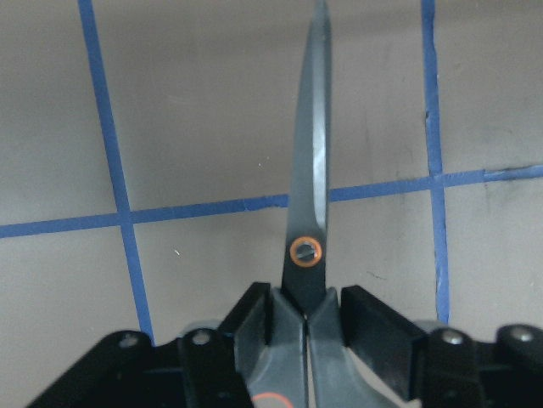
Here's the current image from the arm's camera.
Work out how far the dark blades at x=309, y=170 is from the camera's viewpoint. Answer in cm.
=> About 13.9 cm
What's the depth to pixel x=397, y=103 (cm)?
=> About 28.5 cm
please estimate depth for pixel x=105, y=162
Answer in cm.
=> About 28.5 cm
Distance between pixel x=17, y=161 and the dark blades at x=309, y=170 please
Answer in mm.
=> About 248 mm
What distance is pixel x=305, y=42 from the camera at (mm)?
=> About 280 mm
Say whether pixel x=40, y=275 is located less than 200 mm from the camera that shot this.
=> No
